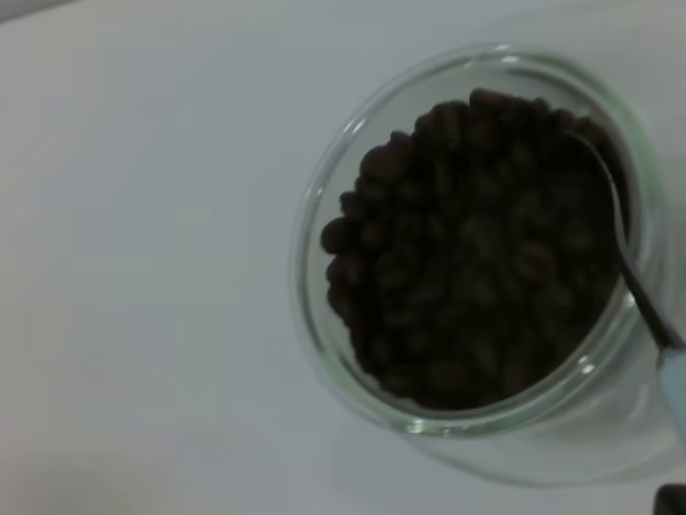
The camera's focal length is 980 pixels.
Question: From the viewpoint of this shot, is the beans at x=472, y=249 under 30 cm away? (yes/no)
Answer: Yes.

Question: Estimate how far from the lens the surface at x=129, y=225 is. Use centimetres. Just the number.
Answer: 38.6

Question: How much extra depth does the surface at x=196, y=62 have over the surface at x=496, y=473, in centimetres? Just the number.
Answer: 11.6

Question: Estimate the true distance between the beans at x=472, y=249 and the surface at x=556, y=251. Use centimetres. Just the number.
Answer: 1.9

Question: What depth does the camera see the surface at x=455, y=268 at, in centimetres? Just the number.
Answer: 22.5

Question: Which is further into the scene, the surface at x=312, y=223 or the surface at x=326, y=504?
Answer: surface at x=326, y=504

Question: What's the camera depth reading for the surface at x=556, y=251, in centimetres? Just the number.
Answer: 21.6

